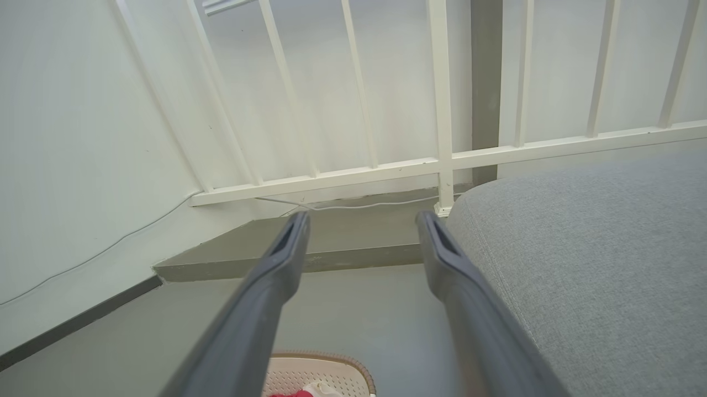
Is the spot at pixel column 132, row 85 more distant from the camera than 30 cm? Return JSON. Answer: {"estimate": true}
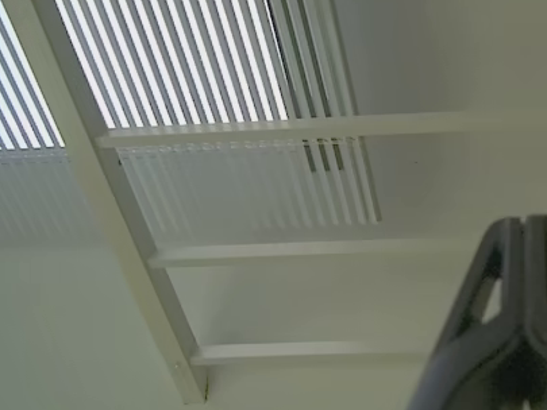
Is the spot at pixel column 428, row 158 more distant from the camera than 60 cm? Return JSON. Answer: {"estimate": true}
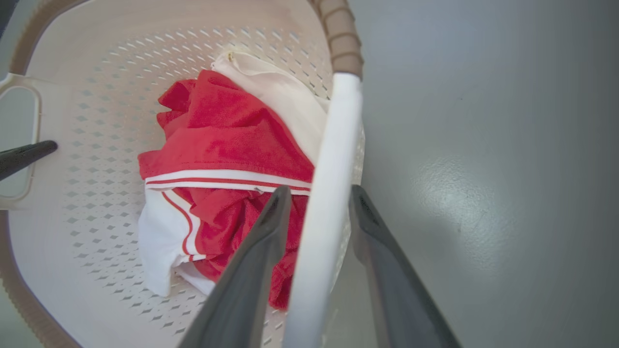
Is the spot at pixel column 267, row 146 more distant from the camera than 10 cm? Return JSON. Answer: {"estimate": true}
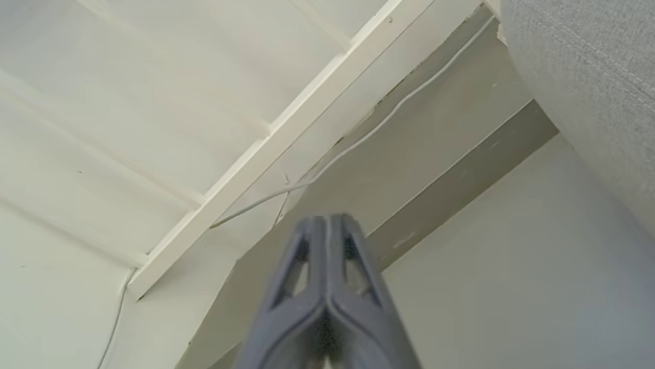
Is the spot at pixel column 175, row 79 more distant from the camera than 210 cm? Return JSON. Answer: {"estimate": false}
